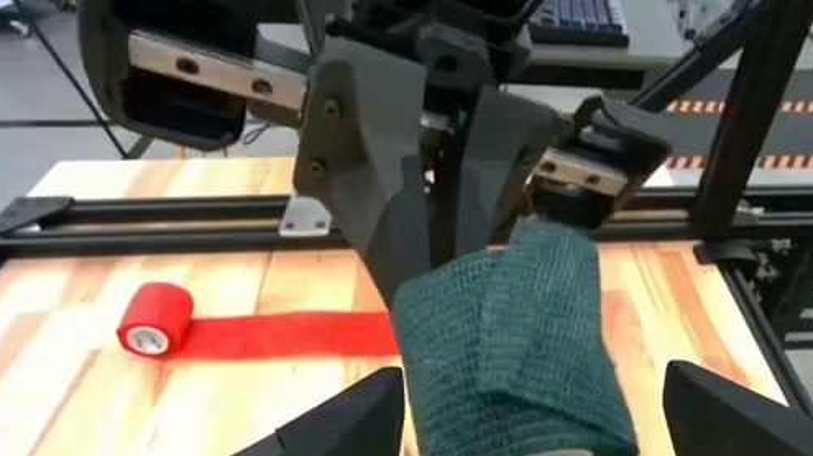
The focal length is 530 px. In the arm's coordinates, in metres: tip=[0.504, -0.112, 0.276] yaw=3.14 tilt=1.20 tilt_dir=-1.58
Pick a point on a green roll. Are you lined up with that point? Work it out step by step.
Green roll: at (516, 378)
Spot straight below the gripper: (535, 398)
Error right in the image: about -0.004 m
Error up in the image: about 0.003 m
Image right, in the arm's axes = (cos(yaw), sin(yaw)) = (cos(3.14), sin(3.14)) = (-1.000, 0.002)
Image up, in the arm's axes = (-sin(yaw), cos(yaw)) = (-0.002, -1.000)
Move = error right * image right + error up * image up = -0.004 * (-1.000, 0.002) + 0.003 * (-0.002, -1.000) = (0.004, -0.003) m
Target = tip + move = (0.504, -0.112) + (0.004, -0.003) = (0.508, -0.115) m
Length of the move = sqrt(0.004^2 + (-0.003)^2) = 0.005 m
Lined up (within 0.02 m)? 0.005 < 0.02, so yes
